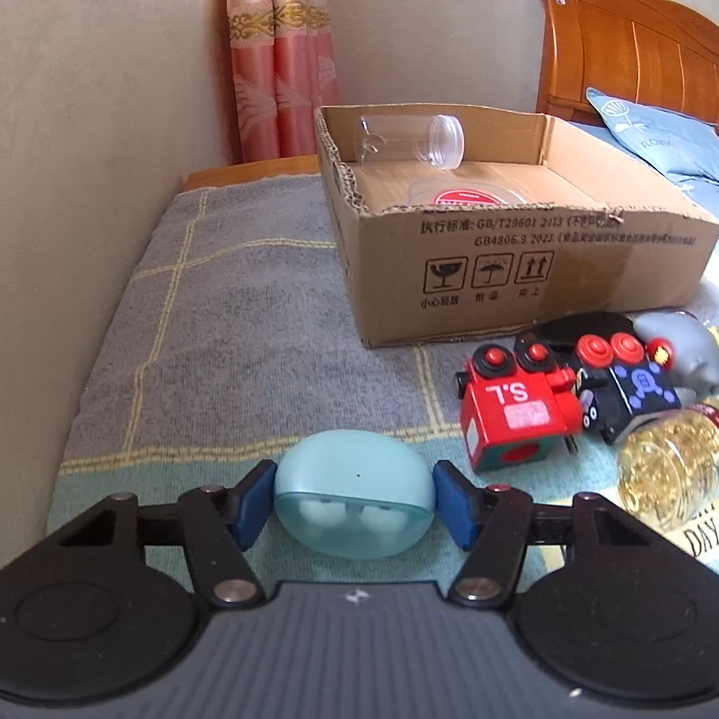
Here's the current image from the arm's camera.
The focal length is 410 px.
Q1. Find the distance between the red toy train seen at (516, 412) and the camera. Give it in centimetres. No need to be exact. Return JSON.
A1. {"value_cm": 15}

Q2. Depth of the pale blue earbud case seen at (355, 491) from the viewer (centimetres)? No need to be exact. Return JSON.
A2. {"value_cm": 13}

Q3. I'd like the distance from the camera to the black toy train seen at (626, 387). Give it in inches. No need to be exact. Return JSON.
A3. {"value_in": 6}

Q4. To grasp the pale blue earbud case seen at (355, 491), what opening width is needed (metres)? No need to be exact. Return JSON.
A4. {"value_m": 0.05}

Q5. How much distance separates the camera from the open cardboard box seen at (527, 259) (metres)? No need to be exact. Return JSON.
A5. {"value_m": 0.18}

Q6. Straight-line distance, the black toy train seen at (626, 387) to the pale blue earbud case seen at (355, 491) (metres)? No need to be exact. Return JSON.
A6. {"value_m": 0.13}

